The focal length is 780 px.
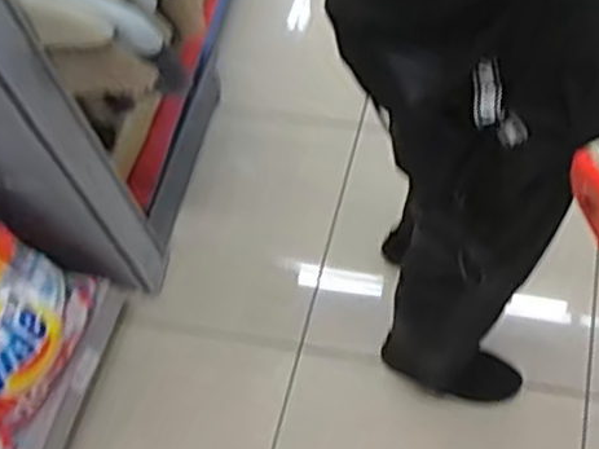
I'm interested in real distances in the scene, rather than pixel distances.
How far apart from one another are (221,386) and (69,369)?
30.8cm

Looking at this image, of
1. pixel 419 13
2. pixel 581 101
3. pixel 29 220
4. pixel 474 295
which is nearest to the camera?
pixel 419 13

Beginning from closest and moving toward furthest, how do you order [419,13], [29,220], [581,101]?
[419,13] < [581,101] < [29,220]

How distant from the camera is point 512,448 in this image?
4.868 feet

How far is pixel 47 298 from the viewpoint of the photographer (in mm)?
1488

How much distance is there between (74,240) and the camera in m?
1.624

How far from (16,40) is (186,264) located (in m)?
0.668

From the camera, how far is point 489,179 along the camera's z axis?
80.8 centimetres

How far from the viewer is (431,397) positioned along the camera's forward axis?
1.528 m

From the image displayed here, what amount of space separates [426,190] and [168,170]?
1.035 metres

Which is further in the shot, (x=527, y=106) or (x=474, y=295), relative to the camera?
(x=474, y=295)

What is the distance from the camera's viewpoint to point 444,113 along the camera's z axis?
738 mm

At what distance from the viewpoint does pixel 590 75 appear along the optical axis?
73.0cm

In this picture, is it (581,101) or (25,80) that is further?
(25,80)

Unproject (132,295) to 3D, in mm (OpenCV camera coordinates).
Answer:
(-354, 156, 1745)

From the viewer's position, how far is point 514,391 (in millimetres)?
1502

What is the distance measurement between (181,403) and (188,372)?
0.067m

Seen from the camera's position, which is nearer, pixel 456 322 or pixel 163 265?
pixel 456 322

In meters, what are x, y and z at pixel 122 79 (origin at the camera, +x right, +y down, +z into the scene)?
(-0.279, -0.231, 1.316)

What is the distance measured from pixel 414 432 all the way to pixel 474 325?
1.253 feet

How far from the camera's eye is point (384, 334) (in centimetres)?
158.9

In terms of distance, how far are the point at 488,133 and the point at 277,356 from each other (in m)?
1.026

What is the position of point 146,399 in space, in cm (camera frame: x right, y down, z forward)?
(-32.0, 37.5, 171.1)
